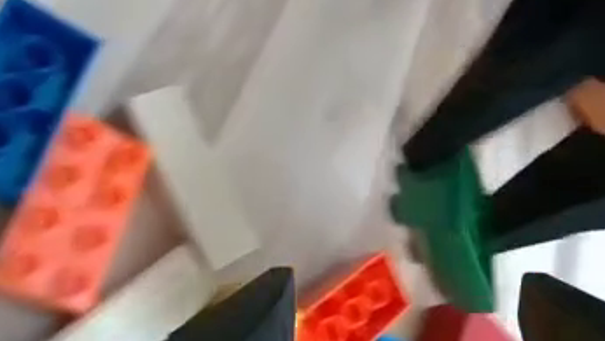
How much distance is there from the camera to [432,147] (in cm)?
15.4

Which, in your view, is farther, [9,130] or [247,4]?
[247,4]

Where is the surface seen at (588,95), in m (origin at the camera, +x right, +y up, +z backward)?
(0.241, 0.064, -0.458)

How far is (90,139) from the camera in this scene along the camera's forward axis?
0.205 meters

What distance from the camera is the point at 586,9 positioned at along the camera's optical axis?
0.140 metres

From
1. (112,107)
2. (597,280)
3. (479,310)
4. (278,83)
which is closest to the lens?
(479,310)

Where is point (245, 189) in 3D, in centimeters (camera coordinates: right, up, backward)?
(-2.5, -0.9, -26.1)

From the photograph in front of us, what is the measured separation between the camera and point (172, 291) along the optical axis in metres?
0.214

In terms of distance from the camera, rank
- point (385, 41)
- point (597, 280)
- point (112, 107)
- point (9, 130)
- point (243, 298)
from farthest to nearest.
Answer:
point (597, 280) > point (385, 41) > point (112, 107) > point (9, 130) > point (243, 298)

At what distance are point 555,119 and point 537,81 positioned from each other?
1.122ft

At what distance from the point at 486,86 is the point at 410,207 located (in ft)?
0.136

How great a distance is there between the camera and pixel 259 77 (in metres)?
0.284

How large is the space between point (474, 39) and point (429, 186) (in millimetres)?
297

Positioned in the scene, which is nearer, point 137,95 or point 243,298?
point 243,298

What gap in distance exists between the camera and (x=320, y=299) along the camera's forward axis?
0.792 ft

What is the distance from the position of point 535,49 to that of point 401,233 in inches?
6.95

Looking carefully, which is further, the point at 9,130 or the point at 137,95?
the point at 137,95

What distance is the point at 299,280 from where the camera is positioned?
0.265m

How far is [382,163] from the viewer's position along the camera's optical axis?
31.9cm

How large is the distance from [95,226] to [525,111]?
5.60 inches

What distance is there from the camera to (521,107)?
0.151 meters

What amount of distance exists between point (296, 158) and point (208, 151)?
5.7cm

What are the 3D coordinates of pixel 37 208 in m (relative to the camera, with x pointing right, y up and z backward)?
(-0.083, -0.012, -0.188)
